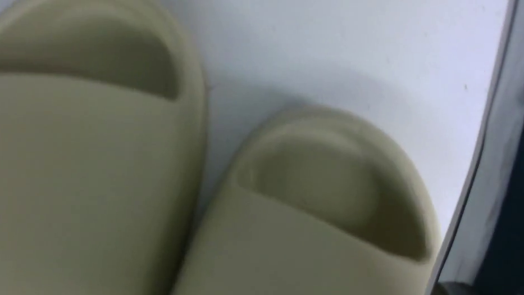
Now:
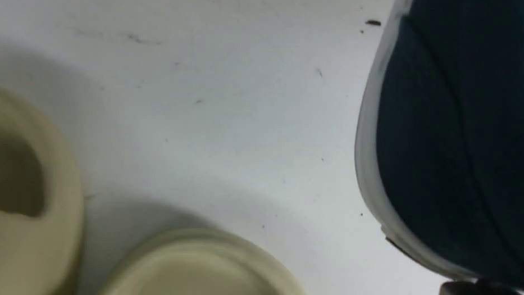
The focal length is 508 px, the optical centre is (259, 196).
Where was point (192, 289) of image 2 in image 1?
[310, 162]
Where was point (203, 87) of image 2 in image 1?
out of view
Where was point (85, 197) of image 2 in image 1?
[207, 87]
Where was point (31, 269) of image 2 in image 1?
[176, 144]
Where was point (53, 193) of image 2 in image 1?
[184, 79]
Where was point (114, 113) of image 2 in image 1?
[225, 6]
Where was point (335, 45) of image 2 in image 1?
out of view
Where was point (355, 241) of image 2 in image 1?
[460, 113]
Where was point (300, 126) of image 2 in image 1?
[403, 3]
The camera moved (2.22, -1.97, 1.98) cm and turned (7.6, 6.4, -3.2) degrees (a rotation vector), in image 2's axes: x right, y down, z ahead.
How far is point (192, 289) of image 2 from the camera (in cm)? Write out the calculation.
Same point in image 1: (310, 162)
Lens distortion: small
Corrected for the turn = (310, 162) rotated by (-7.6, -6.4, 3.2) degrees = (253, 231)
Shift in x = 253 - 192 = 61 px
Pixels from centre = 253 - 259 = -6 px
Depth = (focal length * move right - pixels from centre * move ahead) / shift = (508 * 2.22 - (-6) * 1.98) / 61 = (1127.76 - (-11.88)) / 61 = 1139.64 / 61 = 18.7 cm
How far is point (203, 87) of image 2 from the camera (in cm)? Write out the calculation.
Same point in image 1: out of view, so can't triangulate
Depth by eye: about 20.3 cm
